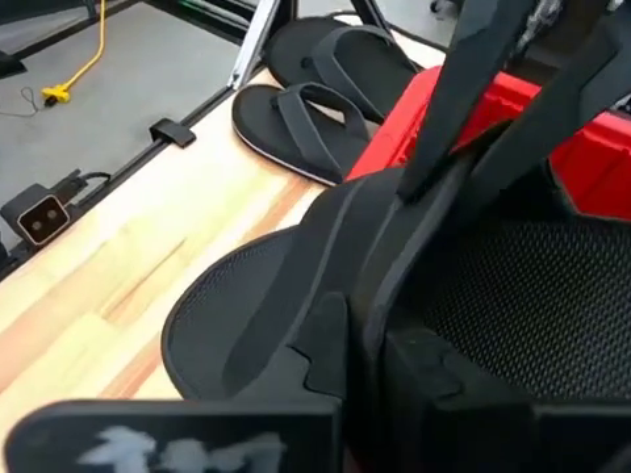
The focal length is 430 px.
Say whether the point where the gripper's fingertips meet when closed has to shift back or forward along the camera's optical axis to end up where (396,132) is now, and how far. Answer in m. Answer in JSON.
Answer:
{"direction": "forward", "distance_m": 0.148}

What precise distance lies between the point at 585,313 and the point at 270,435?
0.112m

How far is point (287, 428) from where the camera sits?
0.035 meters

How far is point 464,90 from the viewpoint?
9.6cm

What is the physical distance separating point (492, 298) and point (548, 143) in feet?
0.161

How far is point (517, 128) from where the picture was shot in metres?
0.093

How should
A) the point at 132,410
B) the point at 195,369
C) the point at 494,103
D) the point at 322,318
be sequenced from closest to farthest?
1. the point at 132,410
2. the point at 322,318
3. the point at 195,369
4. the point at 494,103

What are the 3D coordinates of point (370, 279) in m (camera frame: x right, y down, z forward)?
(0.012, 0.010, 0.098)

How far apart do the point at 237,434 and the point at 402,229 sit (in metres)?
0.073

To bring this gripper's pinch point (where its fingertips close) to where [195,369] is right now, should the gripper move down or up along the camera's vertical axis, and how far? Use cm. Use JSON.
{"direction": "down", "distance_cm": 3.6}

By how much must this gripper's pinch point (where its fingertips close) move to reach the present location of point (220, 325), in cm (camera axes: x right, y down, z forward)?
(-5.1, 1.9, 7.5)

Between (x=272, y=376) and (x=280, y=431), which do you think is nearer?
(x=280, y=431)

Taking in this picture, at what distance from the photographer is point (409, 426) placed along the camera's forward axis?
0.066m

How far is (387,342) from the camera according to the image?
0.078 m

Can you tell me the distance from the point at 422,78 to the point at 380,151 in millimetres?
78

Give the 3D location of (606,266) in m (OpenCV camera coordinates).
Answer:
(0.080, 0.008, 0.117)

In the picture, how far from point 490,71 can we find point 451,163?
21 mm

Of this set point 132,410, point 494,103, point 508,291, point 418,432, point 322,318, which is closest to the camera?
point 132,410

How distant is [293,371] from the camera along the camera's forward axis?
2.56 inches

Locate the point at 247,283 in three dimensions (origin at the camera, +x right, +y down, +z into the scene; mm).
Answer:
(-31, 21, 192)

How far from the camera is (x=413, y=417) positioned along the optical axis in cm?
6.4

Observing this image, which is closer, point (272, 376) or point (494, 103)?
point (272, 376)

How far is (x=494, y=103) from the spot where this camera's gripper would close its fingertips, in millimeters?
239

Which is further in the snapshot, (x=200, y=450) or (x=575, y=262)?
(x=575, y=262)

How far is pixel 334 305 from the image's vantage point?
0.096 metres

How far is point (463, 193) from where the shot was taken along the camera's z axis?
10.2cm
